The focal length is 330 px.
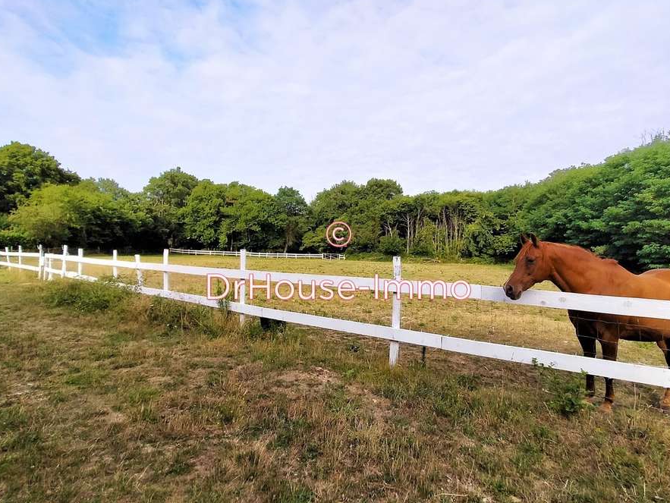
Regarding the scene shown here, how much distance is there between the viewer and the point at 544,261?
11.0ft

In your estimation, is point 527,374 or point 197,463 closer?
point 197,463

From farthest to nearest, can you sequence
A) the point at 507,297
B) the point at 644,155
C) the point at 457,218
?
the point at 457,218 > the point at 644,155 > the point at 507,297

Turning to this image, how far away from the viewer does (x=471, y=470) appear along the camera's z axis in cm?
215

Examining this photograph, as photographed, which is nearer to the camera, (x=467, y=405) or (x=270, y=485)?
(x=270, y=485)

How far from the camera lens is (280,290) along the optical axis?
877cm

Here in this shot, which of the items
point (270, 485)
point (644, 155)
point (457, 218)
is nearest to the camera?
point (270, 485)

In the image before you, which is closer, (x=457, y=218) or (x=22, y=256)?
(x=22, y=256)

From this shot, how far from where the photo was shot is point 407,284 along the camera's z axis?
13.5 feet

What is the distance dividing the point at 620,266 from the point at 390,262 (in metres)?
34.2

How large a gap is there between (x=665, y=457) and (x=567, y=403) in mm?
664

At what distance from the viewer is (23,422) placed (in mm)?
2664

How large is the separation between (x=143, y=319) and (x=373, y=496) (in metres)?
5.29

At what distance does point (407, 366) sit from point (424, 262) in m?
36.2

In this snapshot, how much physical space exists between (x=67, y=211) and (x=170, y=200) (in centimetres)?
2663

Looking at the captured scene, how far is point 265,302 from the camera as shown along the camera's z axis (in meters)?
9.24

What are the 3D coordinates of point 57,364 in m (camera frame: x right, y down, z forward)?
(-3.30, 1.35, 3.98)

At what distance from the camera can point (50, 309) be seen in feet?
22.8

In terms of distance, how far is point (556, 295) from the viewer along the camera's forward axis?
3166mm

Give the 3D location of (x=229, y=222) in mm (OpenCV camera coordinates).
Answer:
(-16487, -4409, 52785)

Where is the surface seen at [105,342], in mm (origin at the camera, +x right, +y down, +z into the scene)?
(-3337, 1332, 4865)

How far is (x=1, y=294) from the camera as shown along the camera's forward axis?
8.68m

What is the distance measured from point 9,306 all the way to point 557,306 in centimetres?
991
